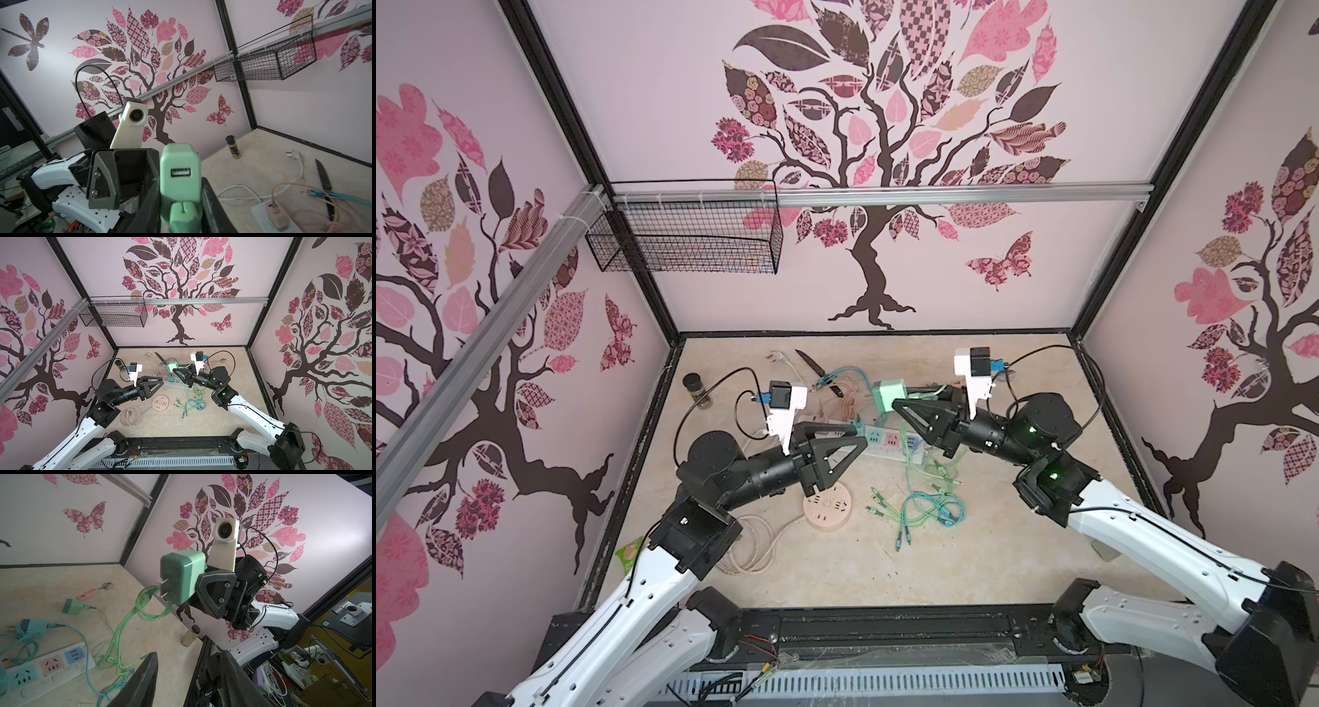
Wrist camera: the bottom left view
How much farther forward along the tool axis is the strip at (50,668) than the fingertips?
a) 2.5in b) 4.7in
b)

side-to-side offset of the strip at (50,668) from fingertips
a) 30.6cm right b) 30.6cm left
b)

